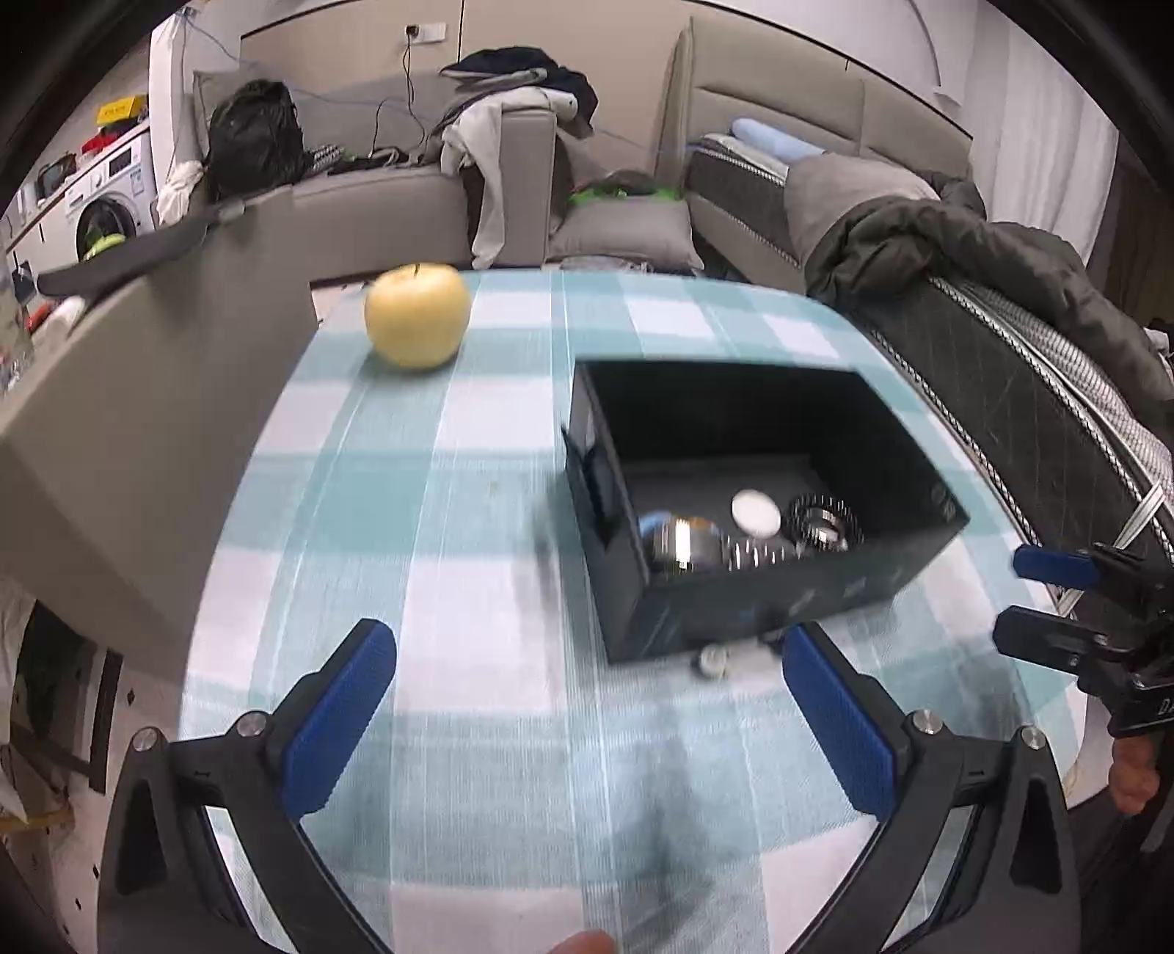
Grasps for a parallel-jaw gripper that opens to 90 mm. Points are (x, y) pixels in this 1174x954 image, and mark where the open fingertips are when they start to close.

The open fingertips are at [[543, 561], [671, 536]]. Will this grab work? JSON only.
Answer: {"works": true}

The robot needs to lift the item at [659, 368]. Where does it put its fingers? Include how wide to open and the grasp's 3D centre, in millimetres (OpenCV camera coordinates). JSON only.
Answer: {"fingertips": [[539, 518], [652, 488]], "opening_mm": 50, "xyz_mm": [5, 1, 182]}

